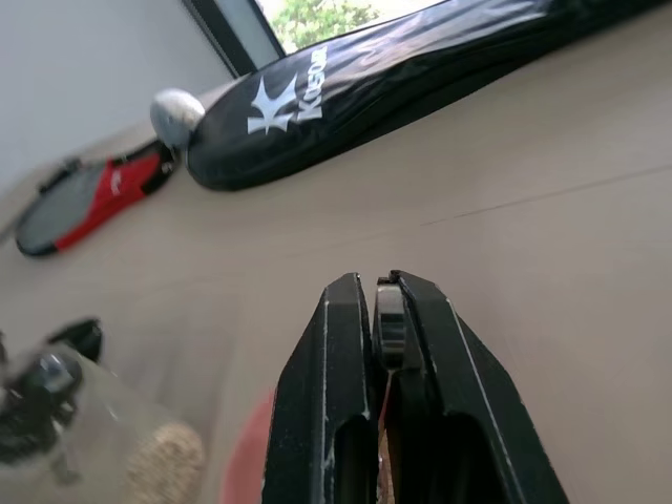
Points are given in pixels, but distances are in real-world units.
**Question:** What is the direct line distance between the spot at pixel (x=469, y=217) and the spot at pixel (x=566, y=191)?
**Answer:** I get 2.3 in.

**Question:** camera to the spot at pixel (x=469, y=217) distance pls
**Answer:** Depth: 10.7 in.

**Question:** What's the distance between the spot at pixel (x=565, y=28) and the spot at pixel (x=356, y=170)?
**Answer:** It comes to 7.8 in.

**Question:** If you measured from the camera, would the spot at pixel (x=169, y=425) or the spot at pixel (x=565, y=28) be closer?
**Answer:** It's the spot at pixel (x=169, y=425).

